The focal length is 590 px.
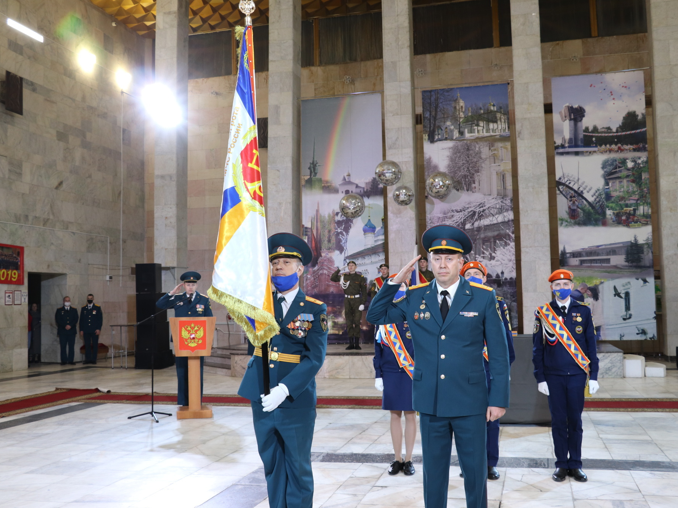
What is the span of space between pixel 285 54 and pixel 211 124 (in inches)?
203

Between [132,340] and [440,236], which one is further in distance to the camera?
[132,340]

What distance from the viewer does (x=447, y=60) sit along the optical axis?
16939 mm

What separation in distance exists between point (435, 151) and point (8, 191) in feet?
33.6

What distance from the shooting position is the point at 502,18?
16.7 metres

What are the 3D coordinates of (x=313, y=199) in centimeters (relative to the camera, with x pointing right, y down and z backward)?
(-62, -133, -1448)

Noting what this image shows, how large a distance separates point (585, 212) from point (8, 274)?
13.6 m

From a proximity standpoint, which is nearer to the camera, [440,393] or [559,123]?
[440,393]

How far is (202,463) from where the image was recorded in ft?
18.3

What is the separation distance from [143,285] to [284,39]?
677 centimetres

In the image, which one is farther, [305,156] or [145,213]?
[145,213]

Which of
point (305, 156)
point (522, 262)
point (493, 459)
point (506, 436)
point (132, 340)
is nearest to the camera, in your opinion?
point (493, 459)

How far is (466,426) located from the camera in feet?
10.4

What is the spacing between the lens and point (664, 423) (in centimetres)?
689

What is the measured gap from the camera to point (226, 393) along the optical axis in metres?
9.97

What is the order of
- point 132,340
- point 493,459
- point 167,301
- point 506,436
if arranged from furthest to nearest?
point 132,340
point 167,301
point 506,436
point 493,459

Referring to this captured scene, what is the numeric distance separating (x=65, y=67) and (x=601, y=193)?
46.5 ft

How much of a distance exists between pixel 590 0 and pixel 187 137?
11430 mm

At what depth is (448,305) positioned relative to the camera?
3329 millimetres

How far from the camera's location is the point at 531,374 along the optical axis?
276 inches

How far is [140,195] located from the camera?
62.6 ft

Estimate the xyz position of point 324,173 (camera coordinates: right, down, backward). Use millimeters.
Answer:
(-360, -1945, -14429)

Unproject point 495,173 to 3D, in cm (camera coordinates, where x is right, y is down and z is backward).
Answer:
(381, -195, -1440)
